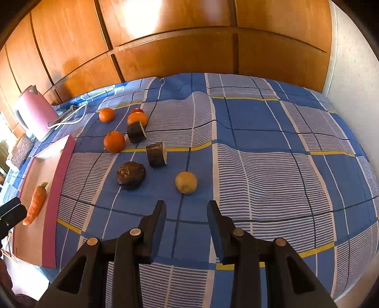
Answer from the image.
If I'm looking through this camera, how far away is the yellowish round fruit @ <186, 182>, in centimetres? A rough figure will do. The depth is 16 cm.
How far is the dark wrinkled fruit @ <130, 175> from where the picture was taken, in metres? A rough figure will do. 0.18 m or so.
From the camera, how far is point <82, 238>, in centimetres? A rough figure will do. It's 14 cm away.
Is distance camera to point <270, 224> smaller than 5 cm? no
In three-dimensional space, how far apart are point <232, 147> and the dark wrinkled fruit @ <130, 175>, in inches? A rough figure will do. Just about 6 in.
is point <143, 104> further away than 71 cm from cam no
